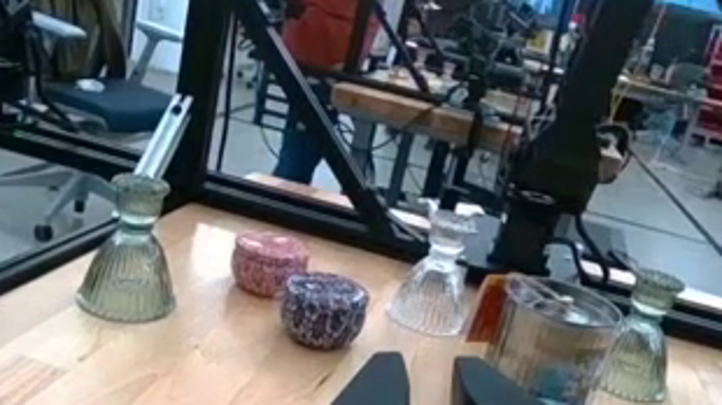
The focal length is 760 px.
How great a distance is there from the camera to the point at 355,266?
2.365ft

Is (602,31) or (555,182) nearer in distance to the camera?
(602,31)

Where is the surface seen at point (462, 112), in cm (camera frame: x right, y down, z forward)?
(28.1, -24.4, 212.2)

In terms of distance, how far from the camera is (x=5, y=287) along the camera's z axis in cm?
51.6

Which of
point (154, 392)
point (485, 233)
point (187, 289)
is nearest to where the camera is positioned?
point (154, 392)

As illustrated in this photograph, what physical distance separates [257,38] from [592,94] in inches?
13.24

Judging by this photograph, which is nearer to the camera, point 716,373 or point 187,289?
point 187,289

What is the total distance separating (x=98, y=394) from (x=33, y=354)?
0.056 m

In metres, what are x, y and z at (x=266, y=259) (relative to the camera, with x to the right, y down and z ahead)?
(-0.075, 0.046, 0.600)

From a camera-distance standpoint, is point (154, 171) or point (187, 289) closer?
point (187, 289)

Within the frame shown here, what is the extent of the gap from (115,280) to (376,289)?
0.801ft

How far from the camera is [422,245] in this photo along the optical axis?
77.0cm

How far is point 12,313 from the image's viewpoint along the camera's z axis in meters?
0.490

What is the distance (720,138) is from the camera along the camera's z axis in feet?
15.167

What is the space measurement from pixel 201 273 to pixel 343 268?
0.142m

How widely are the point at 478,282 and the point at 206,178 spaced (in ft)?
1.010

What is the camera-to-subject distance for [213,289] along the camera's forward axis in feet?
1.965

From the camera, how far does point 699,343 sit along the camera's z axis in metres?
0.721

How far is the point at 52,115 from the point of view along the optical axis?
2.892 feet

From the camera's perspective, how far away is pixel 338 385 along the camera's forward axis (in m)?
0.489

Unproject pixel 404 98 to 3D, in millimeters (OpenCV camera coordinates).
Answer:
(119, -282, 2121)

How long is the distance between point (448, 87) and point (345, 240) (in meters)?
1.605

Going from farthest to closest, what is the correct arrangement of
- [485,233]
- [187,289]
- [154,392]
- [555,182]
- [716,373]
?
[485,233] > [555,182] > [716,373] > [187,289] > [154,392]
